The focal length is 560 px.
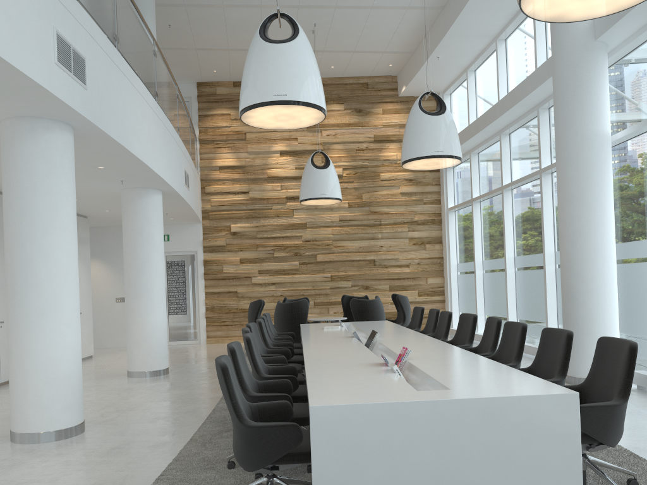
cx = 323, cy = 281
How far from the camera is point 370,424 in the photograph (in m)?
3.05

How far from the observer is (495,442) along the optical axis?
10.1ft

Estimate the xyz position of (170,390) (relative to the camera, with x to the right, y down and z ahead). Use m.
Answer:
(-2.13, 1.53, 7.84)

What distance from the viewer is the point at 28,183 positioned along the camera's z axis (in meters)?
5.31

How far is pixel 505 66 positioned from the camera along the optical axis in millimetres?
11000

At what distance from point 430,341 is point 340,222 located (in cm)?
868

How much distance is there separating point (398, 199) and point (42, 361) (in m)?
10.6

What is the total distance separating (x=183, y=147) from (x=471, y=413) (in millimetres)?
8932

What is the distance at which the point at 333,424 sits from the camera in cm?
304

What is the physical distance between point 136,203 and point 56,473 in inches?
220

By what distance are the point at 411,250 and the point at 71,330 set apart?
10145mm

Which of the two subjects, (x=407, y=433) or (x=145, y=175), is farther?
(x=145, y=175)

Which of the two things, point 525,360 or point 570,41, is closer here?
point 570,41

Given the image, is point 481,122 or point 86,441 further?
point 481,122

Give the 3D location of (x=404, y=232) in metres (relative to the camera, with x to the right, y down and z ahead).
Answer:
(2.08, -1.26, 14.37)

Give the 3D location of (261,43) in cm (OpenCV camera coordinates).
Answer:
(-59, -228, 535)

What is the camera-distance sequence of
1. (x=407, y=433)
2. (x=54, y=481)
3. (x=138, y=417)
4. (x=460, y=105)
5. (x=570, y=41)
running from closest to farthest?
(x=407, y=433) → (x=54, y=481) → (x=138, y=417) → (x=570, y=41) → (x=460, y=105)

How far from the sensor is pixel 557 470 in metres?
3.10

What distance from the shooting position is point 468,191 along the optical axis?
13197 millimetres

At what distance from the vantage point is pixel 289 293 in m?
14.3

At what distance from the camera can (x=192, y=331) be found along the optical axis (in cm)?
1443

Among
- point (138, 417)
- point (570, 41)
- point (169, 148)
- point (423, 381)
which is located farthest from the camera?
point (169, 148)

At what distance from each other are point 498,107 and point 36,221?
8.02 meters
